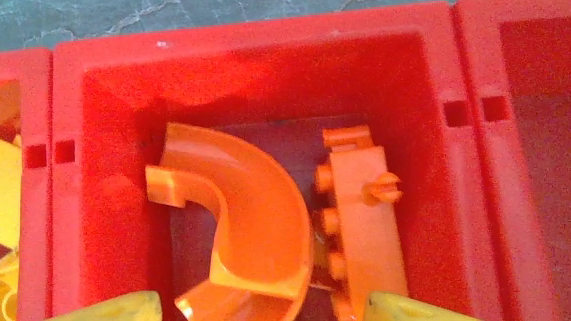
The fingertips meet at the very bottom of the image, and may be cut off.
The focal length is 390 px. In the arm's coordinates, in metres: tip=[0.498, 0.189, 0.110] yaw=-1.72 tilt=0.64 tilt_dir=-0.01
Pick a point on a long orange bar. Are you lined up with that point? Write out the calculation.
Long orange bar: pixel (365, 217)
Going straight down, the gripper lands at: (276, 287)
Error right in the picture ≈ 0.031 m
Error up in the picture ≈ 0.024 m
Picture right, in the arm's axes = (cos(yaw), sin(yaw)) = (cos(-1.72), sin(-1.72)) = (-0.149, -0.989)
Picture up, in the arm's axes = (-sin(yaw), cos(yaw)) = (0.989, -0.149)
Move = error right × picture right + error up × picture up = 0.031 × (-0.149, -0.989) + 0.024 × (0.989, -0.149) = (0.019, -0.034) m
New position = tip + move = (0.498, 0.189) + (0.019, -0.034) = (0.517, 0.155) m
Distance to move = √(0.019² + (-0.034)²) = 0.039 m
Lined up (within 0.02 m)? 0.039 ≥ 0.02, so no
